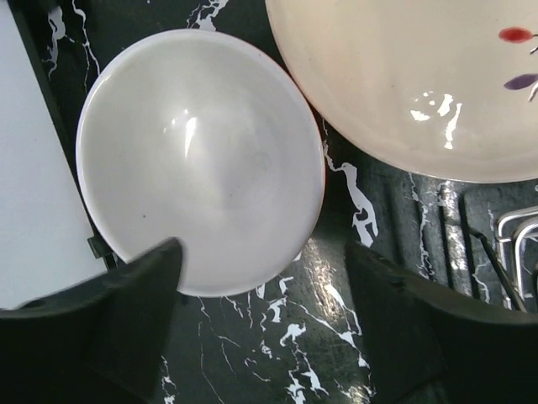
the white plate @ (x=200, y=151) observed depth: 18.5 cm
the white plate @ (x=200, y=151) left/right of gripper: Left
